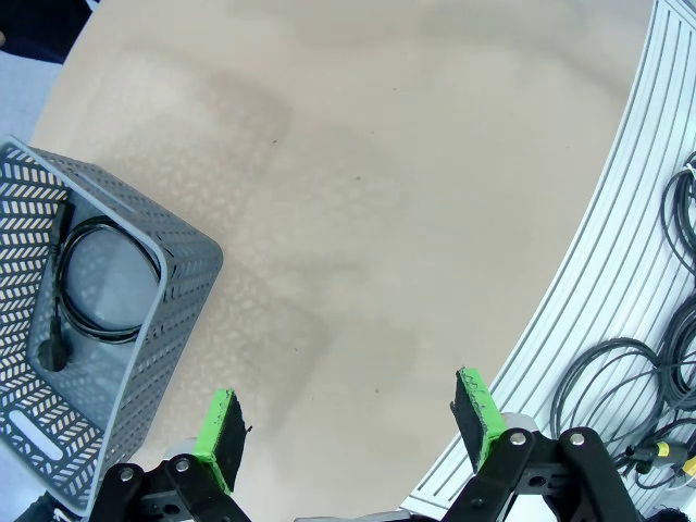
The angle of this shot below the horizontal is 83°.
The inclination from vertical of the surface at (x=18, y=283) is 2°.
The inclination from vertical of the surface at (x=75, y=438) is 3°.
